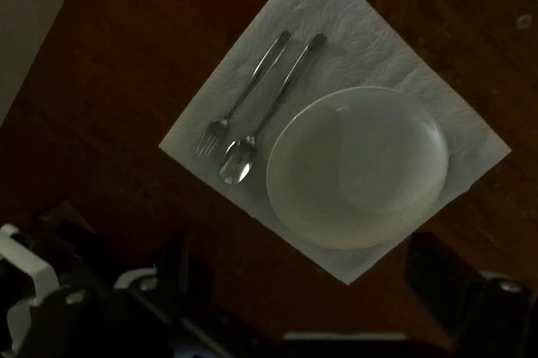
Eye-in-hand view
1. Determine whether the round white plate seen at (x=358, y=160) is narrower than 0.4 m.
Yes
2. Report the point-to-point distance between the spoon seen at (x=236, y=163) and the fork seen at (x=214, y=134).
0.049 m
